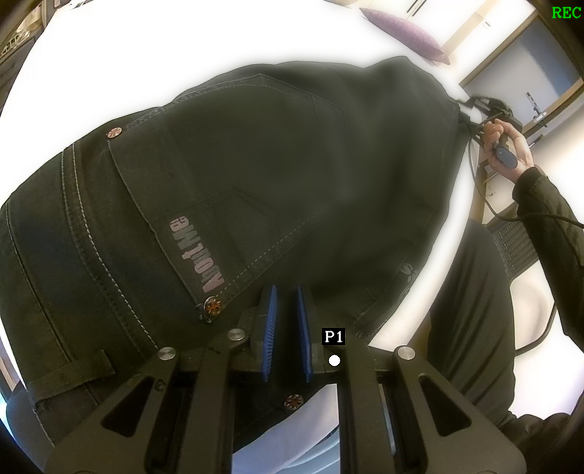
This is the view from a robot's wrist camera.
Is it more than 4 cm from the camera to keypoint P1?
Yes
